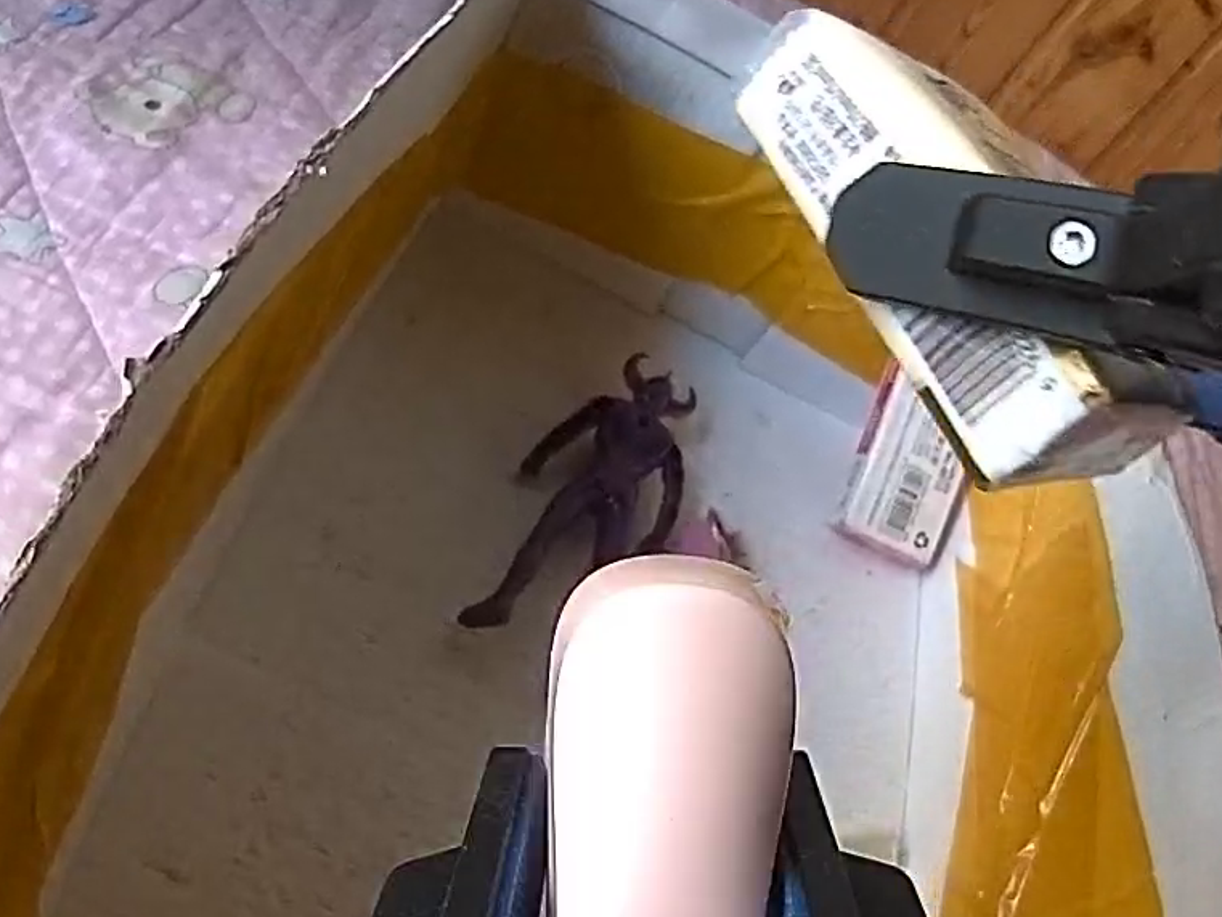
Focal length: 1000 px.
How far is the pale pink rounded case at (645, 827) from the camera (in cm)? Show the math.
Real span ≈ 2.2 cm
Opposite edges: (549, 825), (777, 830)
Apparent span = sqrt((777 - 549)^2 + (830 - 825)^2) = 228 px
Distance = focal length * real span / apparent span = 1000 * 2.2 / 228 = 9.6 cm
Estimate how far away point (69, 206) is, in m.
0.277
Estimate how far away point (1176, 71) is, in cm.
56.3
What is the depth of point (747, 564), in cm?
32.2
